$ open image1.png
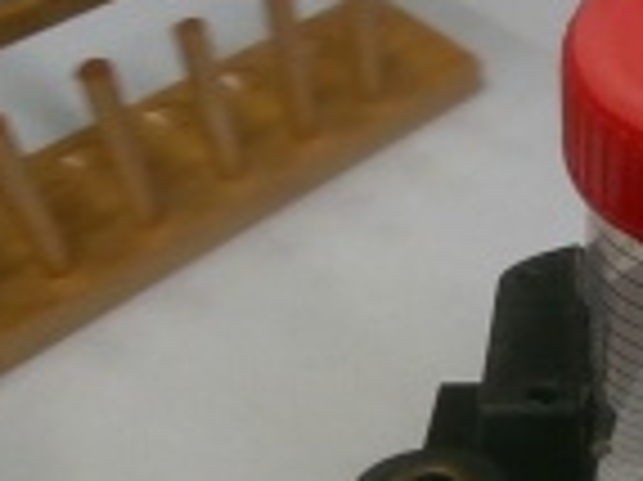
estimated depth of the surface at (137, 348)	316 mm.
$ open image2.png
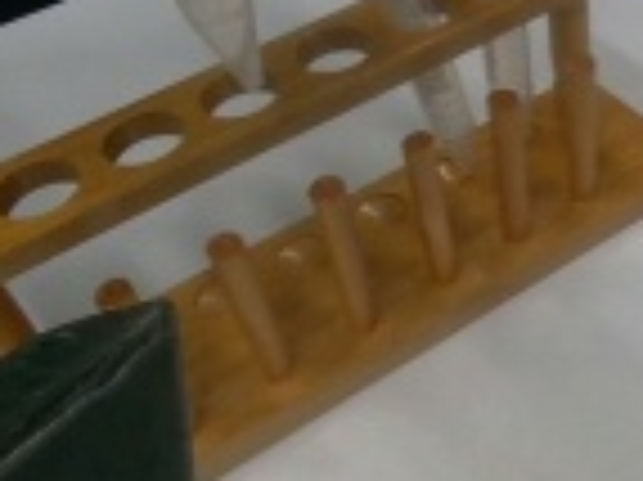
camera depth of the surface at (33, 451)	70 mm.
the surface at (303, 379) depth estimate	305 mm.
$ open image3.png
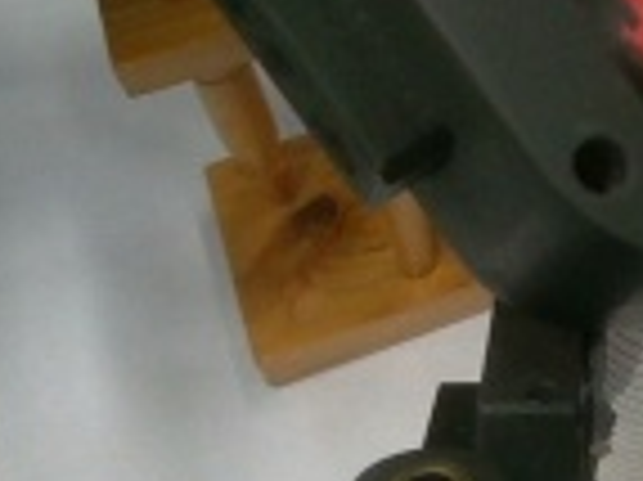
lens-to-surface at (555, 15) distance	54 mm.
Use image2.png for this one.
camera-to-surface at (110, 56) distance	489 mm.
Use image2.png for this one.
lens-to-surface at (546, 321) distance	317 mm.
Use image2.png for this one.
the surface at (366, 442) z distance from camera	301 mm.
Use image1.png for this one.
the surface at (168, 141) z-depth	358 mm.
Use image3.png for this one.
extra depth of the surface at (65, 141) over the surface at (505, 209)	267 mm.
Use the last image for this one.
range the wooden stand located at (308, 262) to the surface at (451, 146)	198 mm.
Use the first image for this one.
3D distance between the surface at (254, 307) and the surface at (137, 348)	36 mm.
